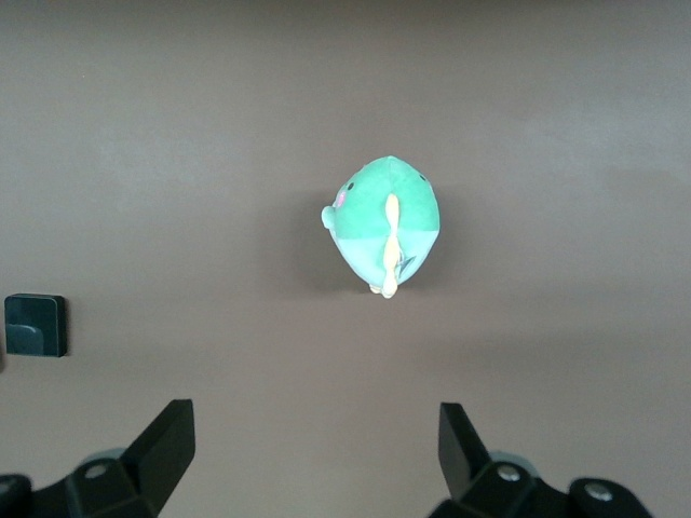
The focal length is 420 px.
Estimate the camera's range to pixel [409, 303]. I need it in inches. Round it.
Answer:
22
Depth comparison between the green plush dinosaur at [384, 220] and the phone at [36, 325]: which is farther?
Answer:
phone
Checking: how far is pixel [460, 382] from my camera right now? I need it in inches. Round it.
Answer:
23
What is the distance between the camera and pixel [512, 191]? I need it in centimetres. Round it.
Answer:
54
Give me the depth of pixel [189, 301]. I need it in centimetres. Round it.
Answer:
57
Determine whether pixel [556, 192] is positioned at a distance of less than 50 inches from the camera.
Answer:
Yes
